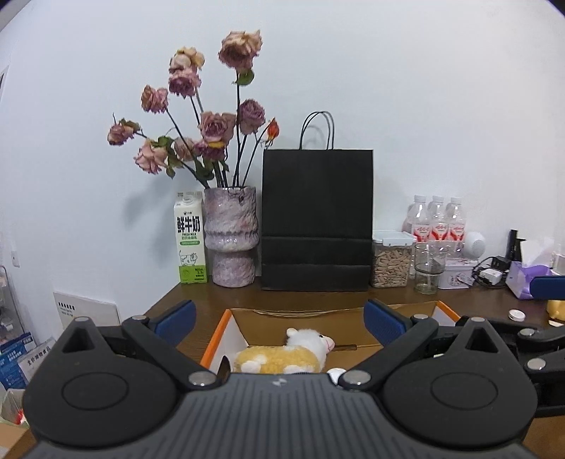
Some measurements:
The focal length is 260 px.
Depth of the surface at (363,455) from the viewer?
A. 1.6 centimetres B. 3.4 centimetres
B. 3.4 centimetres
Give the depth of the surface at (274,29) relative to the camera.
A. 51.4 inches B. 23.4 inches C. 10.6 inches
B. 23.4 inches
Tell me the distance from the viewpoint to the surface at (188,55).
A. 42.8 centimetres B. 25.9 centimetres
A. 42.8 centimetres
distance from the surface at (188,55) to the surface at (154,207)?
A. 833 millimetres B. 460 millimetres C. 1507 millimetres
B. 460 millimetres
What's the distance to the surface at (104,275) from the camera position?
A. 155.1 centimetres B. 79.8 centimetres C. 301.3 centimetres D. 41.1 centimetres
B. 79.8 centimetres
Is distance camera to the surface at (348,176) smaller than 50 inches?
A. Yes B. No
A. Yes
